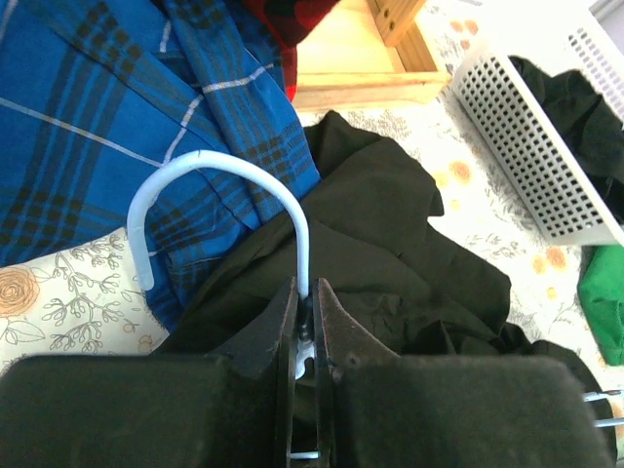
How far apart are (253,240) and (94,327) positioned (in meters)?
0.145

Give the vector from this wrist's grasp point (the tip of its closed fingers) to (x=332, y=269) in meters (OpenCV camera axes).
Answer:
(0.019, 0.005, 0.150)

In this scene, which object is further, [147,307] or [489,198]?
[489,198]

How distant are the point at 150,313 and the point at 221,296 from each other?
0.263 feet

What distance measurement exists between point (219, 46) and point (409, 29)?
348 mm

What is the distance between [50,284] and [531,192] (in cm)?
54.6

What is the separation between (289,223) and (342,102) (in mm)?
219

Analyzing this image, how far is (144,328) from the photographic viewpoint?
1.006ft

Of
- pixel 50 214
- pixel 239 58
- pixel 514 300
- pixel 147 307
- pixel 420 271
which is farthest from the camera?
pixel 514 300

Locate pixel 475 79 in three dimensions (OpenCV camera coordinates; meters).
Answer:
(0.217, -0.216, 0.505)

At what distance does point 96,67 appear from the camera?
0.218 m

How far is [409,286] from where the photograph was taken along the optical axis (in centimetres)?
34.6

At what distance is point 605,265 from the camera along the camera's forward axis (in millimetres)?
515

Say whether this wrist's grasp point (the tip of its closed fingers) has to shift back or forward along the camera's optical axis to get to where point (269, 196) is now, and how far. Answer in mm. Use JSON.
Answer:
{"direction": "forward", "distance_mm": 127}

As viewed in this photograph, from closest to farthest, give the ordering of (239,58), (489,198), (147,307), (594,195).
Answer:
(239,58)
(147,307)
(594,195)
(489,198)

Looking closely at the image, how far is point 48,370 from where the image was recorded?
0.033m

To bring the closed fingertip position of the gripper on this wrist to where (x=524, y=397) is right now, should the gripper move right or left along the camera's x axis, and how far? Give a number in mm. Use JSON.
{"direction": "right", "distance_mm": 22}

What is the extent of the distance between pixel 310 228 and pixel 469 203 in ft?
0.945

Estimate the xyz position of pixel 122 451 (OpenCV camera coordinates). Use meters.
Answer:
(-0.015, 0.017, 0.029)

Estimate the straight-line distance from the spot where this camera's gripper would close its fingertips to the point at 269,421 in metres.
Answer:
0.094

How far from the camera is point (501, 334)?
0.397 m

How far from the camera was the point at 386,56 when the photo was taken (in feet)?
1.687

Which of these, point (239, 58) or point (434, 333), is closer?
point (239, 58)

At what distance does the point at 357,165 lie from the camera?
1.082ft

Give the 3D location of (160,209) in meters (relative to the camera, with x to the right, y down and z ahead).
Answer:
(-0.117, -0.023, 0.287)

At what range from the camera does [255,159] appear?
0.264m

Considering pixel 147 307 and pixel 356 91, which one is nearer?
pixel 147 307
